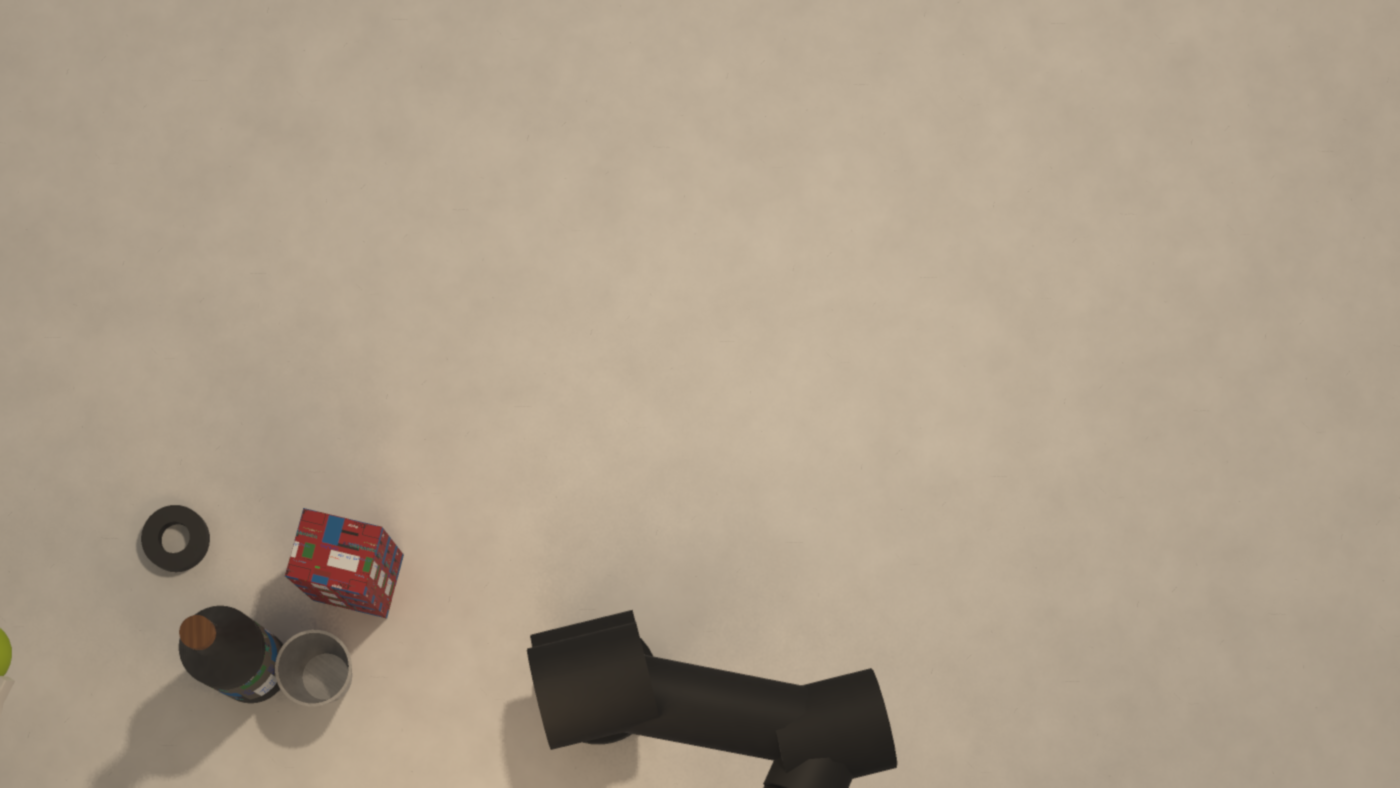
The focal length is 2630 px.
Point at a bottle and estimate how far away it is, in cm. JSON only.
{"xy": [230, 653], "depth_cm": 244.1}
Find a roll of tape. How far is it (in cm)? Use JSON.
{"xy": [160, 526], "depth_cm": 267.2}
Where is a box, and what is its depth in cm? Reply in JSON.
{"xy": [344, 563], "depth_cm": 249.4}
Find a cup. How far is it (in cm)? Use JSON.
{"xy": [314, 668], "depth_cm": 265.8}
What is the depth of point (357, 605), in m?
2.607
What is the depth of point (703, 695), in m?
2.338
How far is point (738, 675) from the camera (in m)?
2.368
